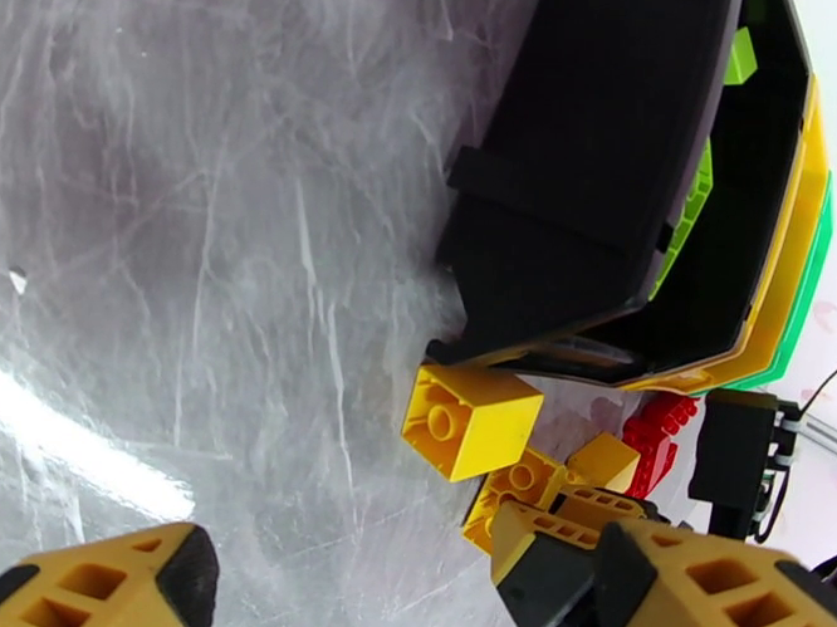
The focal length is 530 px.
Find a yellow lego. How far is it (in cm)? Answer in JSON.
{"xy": [470, 416], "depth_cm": 17.8}
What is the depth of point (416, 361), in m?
0.191
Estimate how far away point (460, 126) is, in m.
0.165
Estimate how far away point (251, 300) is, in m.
0.144
